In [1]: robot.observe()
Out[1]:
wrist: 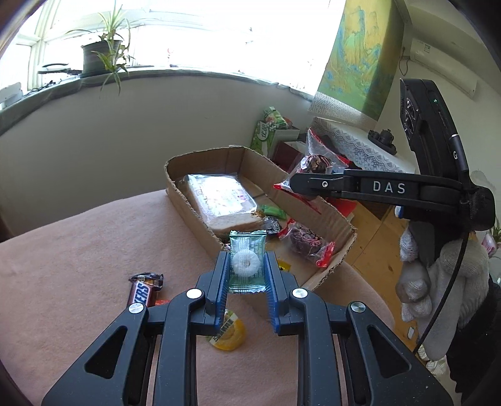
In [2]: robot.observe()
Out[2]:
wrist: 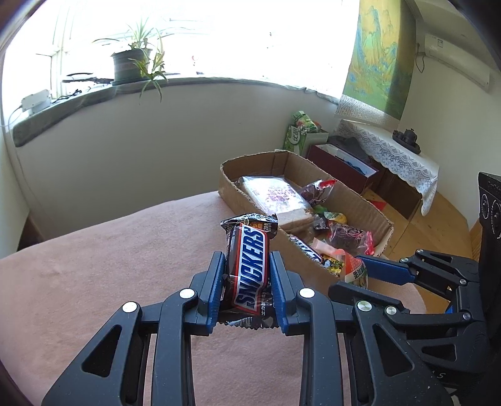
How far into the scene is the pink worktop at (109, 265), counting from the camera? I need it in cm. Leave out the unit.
20.1
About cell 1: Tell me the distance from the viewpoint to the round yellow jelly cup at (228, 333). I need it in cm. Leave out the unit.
15.5
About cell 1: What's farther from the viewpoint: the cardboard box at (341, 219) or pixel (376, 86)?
pixel (376, 86)
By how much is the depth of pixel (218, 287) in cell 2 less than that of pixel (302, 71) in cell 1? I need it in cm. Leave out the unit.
155.9
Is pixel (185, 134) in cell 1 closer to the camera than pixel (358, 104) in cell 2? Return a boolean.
true
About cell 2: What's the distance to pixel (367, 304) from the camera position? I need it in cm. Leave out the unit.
6.4
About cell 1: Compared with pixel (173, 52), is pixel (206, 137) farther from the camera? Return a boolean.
false
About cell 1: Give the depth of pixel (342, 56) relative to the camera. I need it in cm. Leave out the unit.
77.9
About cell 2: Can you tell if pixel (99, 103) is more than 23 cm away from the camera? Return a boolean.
true
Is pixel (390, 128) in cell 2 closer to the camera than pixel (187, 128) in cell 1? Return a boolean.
false
